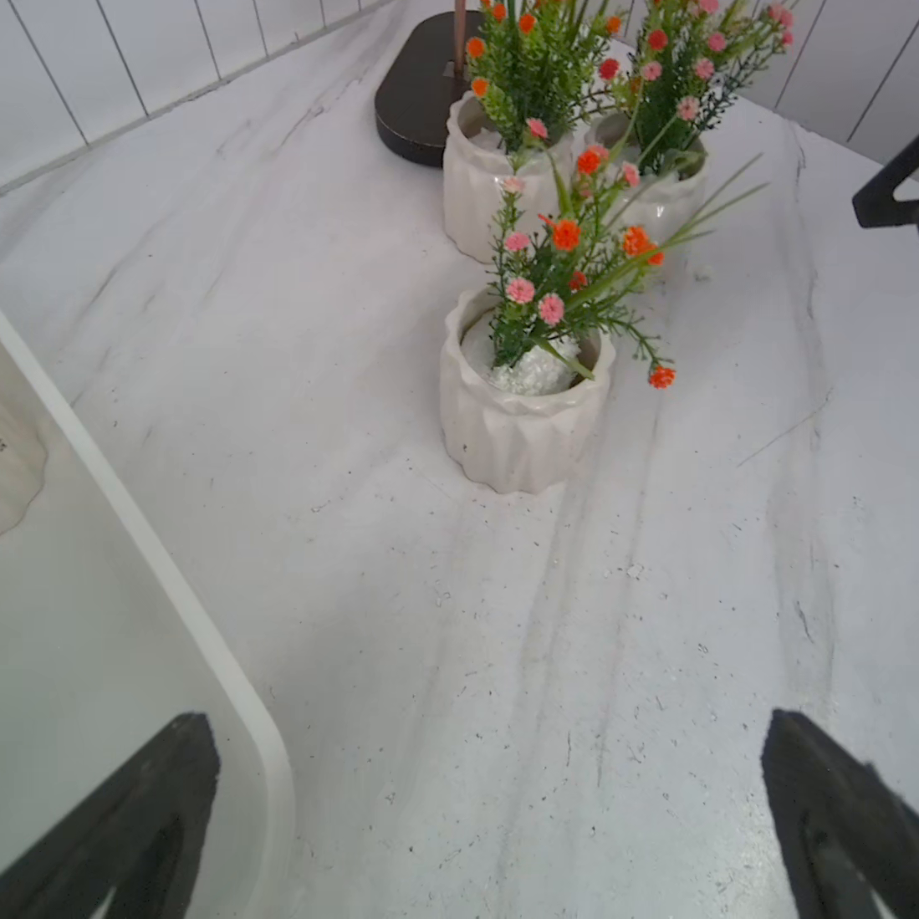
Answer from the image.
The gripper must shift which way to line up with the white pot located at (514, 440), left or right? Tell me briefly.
I'd say right.
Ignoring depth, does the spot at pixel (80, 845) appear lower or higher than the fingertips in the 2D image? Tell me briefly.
In the 2D image, the spot at pixel (80, 845) appears lower than the fingertips.
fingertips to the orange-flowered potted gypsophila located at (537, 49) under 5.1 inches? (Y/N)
N
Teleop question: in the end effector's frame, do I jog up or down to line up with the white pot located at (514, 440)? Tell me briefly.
It's down.
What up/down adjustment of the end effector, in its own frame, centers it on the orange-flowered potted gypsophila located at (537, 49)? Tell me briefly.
You'd move 4.6 inches up.
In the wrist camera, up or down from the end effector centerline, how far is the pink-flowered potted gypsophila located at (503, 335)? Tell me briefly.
0.3 inches up relative to the gripper axis.
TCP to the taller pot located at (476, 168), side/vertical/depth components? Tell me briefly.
Go 0.1 inches left, 2.3 inches up and 12.9 inches forward.
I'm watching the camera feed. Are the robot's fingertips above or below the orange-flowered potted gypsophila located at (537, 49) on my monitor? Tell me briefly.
In the image, the robot's fingertips are below the orange-flowered potted gypsophila located at (537, 49).
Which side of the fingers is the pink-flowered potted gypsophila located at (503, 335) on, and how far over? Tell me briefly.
0.4 inches right, roughly.
